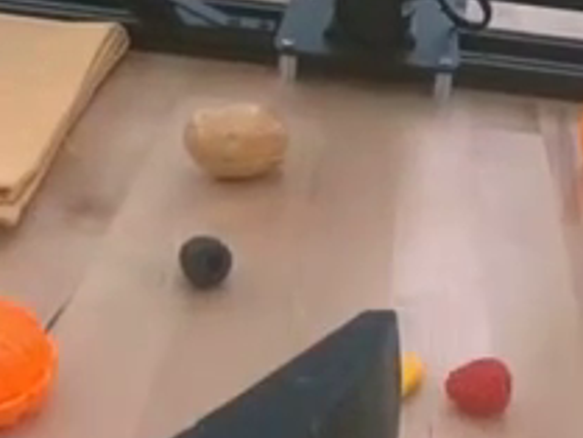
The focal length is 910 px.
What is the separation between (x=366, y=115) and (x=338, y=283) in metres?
0.177

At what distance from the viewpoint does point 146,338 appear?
409 millimetres

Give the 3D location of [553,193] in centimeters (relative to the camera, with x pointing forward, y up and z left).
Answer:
(52.1, 1.5, -15.7)

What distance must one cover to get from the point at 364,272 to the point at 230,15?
277 millimetres

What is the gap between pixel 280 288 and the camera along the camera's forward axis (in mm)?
440

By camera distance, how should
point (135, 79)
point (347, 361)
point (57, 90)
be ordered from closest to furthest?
1. point (347, 361)
2. point (57, 90)
3. point (135, 79)

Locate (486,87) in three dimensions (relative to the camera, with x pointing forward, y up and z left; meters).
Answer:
(0.631, 0.094, -0.140)

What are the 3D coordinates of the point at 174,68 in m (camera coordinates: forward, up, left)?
(0.632, 0.100, 0.073)

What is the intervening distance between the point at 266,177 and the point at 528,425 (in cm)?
22.1

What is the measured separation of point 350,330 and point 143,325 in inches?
12.79

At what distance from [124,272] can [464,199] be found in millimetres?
189

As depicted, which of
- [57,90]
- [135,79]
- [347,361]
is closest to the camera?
[347,361]

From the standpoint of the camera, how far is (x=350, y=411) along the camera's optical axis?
0.277ft

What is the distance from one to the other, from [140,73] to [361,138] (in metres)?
0.155

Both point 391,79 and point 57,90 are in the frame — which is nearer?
point 57,90

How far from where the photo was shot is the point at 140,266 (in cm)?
45.2

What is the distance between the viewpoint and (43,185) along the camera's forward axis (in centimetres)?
50.4

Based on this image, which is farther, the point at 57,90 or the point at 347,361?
the point at 57,90

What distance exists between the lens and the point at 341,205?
0.501 meters

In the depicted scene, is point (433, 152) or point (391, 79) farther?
point (391, 79)

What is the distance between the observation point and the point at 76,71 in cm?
56.9

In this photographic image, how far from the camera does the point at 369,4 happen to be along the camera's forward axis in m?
0.612

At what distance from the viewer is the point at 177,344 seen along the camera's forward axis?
408 millimetres
